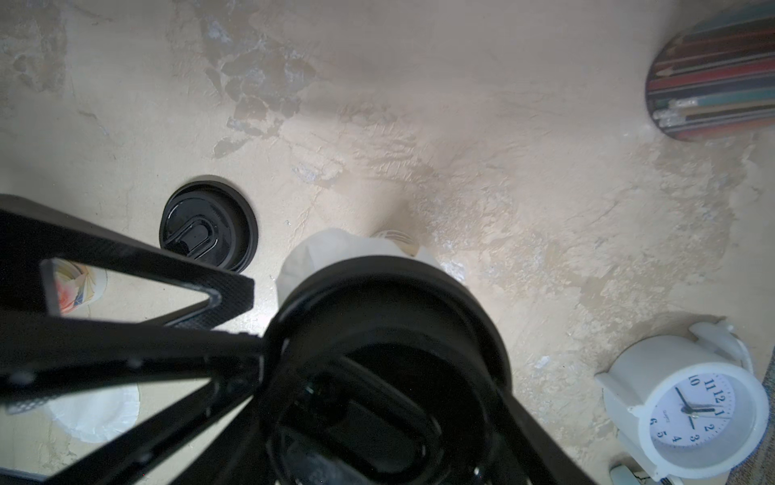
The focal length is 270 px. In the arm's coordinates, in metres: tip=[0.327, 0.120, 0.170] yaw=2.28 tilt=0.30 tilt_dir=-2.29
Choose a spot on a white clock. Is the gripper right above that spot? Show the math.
White clock: at (687, 406)
Spot straight below the gripper: (392, 266)
Offset right in the image ≈ 0.265 m
Offset up in the image ≈ -0.107 m
Image right, in the arm's axes = (cos(yaw), sin(yaw)) = (cos(2.28), sin(2.28)) = (-0.651, 0.759)
Image up, in the arm's axes = (-sin(yaw), cos(yaw)) = (-0.759, -0.651)
Move = offset right × image right + offset up × image up = 0.265 × (-0.651, 0.759) + (-0.107) × (-0.759, -0.651) = (-0.091, 0.271) m
Goal = tip + move = (0.327, 0.120) + (-0.091, 0.271) = (0.236, 0.391) m
Distance to move = √((-0.091)² + 0.271²) = 0.286 m
Lined up (within 0.02 m)? 0.286 ≥ 0.02, so no
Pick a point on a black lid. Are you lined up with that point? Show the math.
Black lid: at (208, 229)
Spot straight below the gripper: (392, 266)
Offset right in the image ≈ -0.167 m
Offset up in the image ≈ 0.033 m
Image right, in the arm's axes = (cos(yaw), sin(yaw)) = (cos(2.28), sin(2.28)) = (-0.651, 0.759)
Image up, in the arm's axes = (-sin(yaw), cos(yaw)) = (-0.759, -0.651)
Move = offset right × image right + offset up × image up = -0.167 × (-0.651, 0.759) + 0.033 × (-0.759, -0.651) = (0.084, -0.148) m
Goal = tip + move = (0.327, 0.120) + (0.084, -0.148) = (0.411, -0.028) m
Distance to move = √(0.084² + (-0.148)²) = 0.170 m
Lined up (within 0.02 m)? 0.170 ≥ 0.02, so no
